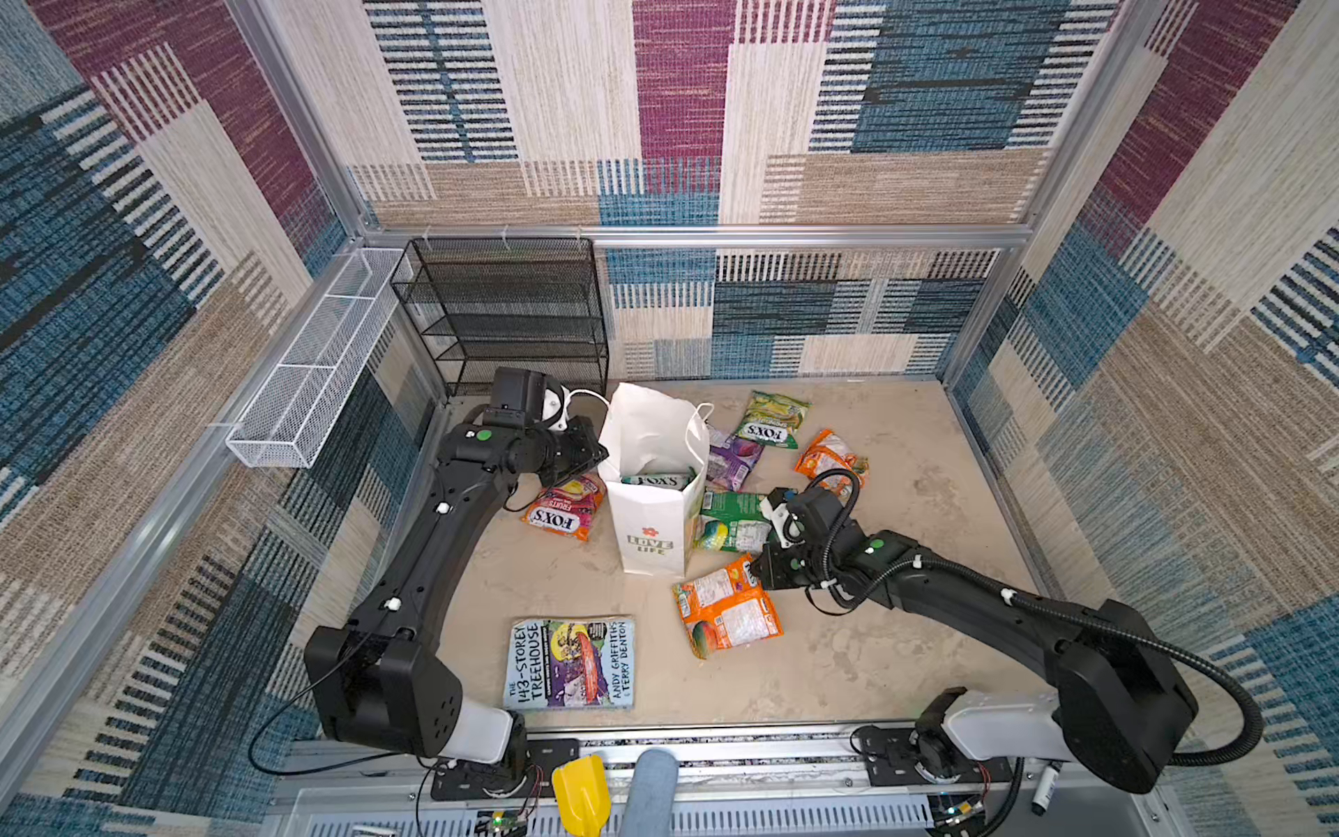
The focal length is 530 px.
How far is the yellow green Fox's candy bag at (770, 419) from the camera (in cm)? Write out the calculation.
True size ≈ 12.1 cm
Edges: (743, 412), (798, 426)
Size in the image = sqrt((798 - 743)^2 + (426 - 412)^2) = 57 px
Distance = focal length * true size / size in the image = 530 * 12.1 / 57 = 112.5 cm
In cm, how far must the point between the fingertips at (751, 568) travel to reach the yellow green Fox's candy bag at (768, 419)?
37.4
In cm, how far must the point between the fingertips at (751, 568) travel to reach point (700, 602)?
10.0
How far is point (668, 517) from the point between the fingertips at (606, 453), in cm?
13.6
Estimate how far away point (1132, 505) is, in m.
0.78
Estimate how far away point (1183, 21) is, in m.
0.70
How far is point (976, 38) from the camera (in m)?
0.76
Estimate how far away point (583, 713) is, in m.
0.79
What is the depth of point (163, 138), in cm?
59.0
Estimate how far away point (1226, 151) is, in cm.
63.8
